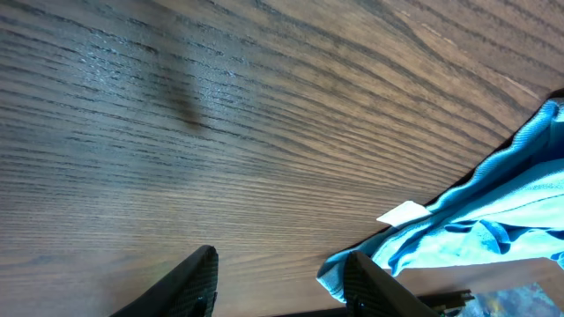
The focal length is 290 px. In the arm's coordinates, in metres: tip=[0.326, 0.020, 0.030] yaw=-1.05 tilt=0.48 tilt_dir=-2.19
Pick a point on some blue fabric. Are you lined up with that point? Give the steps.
Blue fabric: at (472, 214)
Where the gripper would land: (260, 166)
Gap right in the image ≈ 0.131 m
Gap up in the image ≈ -0.067 m
Image right, in the arm's axes = (cos(yaw), sin(yaw)) = (cos(-1.05), sin(-1.05)) = (0.498, -0.867)
Image up, in the arm's axes = (-sin(yaw), cos(yaw)) = (0.867, 0.498)
Move = gap right × image right + gap up × image up = 0.131 × (0.498, -0.867) + (-0.067) × (0.867, 0.498) = (0.007, -0.147) m
New position = tip + move = (0.326, 0.020) + (0.007, -0.147) = (0.333, -0.127) m
Distance to move = √(0.007² + (-0.147)²) = 0.147 m
Lined up (within 0.02 m)? 0.147 ≥ 0.02, so no
